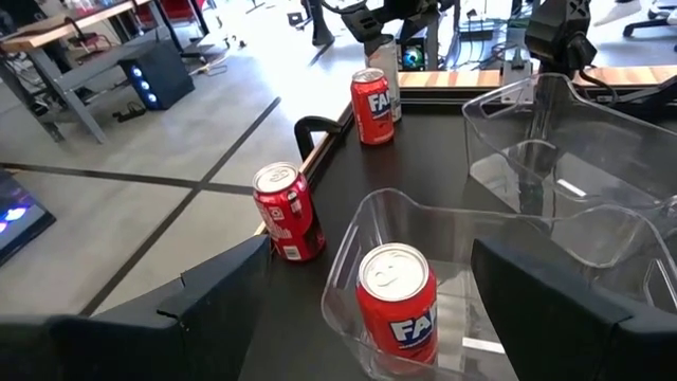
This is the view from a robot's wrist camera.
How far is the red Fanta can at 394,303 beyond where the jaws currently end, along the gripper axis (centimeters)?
10.9 cm
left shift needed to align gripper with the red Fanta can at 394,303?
no
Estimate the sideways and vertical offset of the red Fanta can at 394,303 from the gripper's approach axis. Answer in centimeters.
right 2.7 cm, down 10.4 cm
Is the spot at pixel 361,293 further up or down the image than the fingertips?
down
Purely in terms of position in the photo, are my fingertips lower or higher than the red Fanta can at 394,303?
higher
